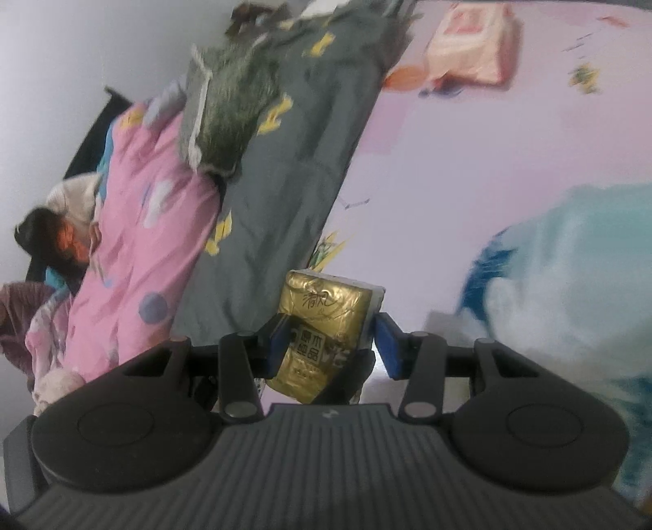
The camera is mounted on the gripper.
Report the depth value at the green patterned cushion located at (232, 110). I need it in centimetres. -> 52.4 centimetres
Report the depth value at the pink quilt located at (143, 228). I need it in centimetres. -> 48.2 centimetres
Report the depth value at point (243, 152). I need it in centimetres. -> 52.9 centimetres
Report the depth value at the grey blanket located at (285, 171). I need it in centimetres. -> 39.5 centimetres
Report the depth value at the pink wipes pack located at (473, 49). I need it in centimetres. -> 29.7 centimetres
